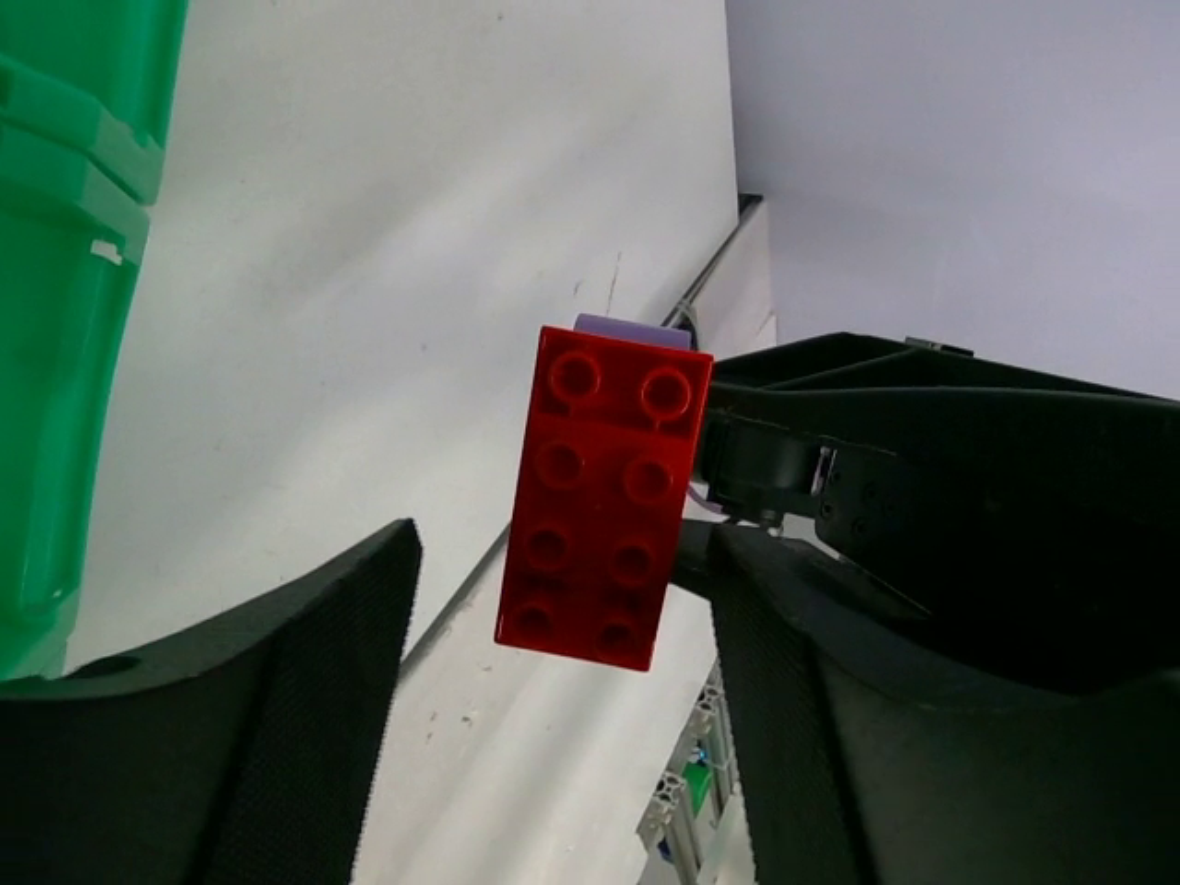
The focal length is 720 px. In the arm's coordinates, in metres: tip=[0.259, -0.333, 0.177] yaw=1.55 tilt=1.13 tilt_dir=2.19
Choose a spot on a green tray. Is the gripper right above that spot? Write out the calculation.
Green tray: at (70, 314)
Where the gripper would land: (558, 533)
Offset right in the image ≈ -0.029 m
Offset up in the image ≈ 0.039 m
Image right, in the arm's axes = (cos(yaw), sin(yaw)) = (cos(1.55), sin(1.55)) = (0.021, 1.000)
Image up, in the arm's axes = (-sin(yaw), cos(yaw)) = (-1.000, 0.021)
Move = offset right × image right + offset up × image up = -0.029 × (0.021, 1.000) + 0.039 × (-1.000, 0.021) = (-0.040, -0.028) m
New position = tip + move = (0.259, -0.333) + (-0.040, -0.028) = (0.219, -0.361) m
Distance to move = √((-0.040)² + (-0.028)²) = 0.049 m
Lined up (within 0.02 m)? 0.049 ≥ 0.02, so no
